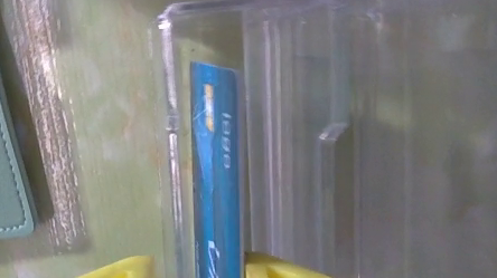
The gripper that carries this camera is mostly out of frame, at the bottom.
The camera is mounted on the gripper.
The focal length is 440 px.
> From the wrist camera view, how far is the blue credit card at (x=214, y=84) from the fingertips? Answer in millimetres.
42
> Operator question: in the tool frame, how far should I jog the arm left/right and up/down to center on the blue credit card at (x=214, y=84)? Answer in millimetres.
3 right; 41 up
